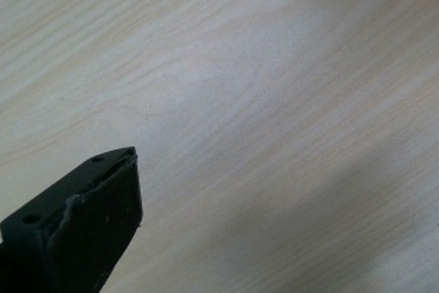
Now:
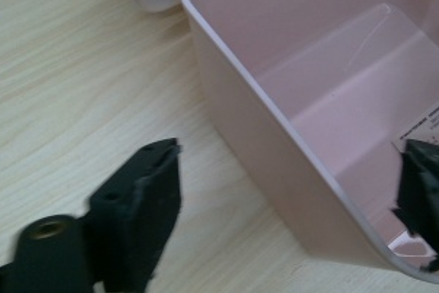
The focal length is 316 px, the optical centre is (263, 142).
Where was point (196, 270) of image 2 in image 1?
[303, 75]
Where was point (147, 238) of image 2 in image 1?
on the gripper
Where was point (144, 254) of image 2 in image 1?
on the gripper
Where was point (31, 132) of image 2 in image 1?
out of view
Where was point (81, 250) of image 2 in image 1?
on the gripper
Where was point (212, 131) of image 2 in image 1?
out of view
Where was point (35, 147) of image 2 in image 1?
out of view
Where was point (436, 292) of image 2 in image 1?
out of view
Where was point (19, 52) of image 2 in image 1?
out of view
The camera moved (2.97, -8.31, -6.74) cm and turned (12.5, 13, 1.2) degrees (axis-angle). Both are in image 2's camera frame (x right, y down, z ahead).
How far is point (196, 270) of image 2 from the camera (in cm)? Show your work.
Match in image 1: (303, 75)
Lens distortion: small
Corrected for the turn = (303, 75) rotated by (-12.5, -13, -1.2) degrees = (230, 145)
Disparity in y = 145 - 270 = -125 px
Pixels from centre = 145 - 142 = 3 px
Depth = (focal length * move down - pixels from centre * move ahead) / disparity = (316 * (-8.31) - 3 * (-6.74)) / (-125) = (-2625.96 - (-20.22)) / (-125) = -2605.74 / (-125) = 20.8 cm
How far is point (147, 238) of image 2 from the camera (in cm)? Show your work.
Match in image 1: it moves with the camera, so can't triangulate
Estimated depth ≈ 7.5 cm
